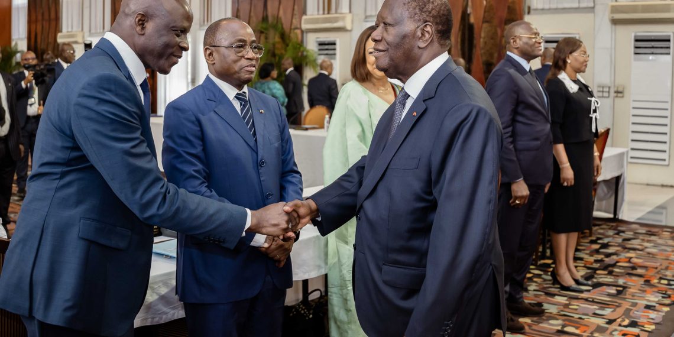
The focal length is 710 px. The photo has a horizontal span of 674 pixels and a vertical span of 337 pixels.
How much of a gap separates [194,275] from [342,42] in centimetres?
1156

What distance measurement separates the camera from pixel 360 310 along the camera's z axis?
2.09 meters

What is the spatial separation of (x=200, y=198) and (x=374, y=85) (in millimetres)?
1416

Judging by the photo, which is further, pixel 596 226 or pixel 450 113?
pixel 596 226

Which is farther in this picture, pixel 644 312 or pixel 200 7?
pixel 200 7

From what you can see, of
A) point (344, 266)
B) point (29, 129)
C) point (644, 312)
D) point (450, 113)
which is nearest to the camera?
point (450, 113)

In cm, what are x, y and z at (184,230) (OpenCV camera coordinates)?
(-46, 19, 217)

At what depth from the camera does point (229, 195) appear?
8.26ft

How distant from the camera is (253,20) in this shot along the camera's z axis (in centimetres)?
1519

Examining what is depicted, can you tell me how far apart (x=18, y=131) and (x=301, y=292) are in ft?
14.4

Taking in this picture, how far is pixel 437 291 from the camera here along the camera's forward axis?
175 cm

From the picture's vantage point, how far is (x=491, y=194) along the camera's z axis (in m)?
1.78

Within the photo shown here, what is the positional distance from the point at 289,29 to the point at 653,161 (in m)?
7.42

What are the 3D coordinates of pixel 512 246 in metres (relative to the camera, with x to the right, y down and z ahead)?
(1.05, 0.46, 4.24)

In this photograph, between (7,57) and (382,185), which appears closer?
(382,185)

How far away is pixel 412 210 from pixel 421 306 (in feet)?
0.84

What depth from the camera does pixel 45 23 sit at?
2022 cm

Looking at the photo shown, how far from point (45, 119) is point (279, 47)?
41.5 feet

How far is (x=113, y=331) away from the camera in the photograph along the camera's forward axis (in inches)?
78.9

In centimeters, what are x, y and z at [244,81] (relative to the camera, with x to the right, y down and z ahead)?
(-35, -33, 270)

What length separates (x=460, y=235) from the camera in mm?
1759

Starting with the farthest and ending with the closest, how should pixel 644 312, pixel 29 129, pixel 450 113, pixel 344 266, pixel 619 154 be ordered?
pixel 29 129
pixel 619 154
pixel 644 312
pixel 344 266
pixel 450 113

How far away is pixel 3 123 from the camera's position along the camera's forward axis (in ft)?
22.1
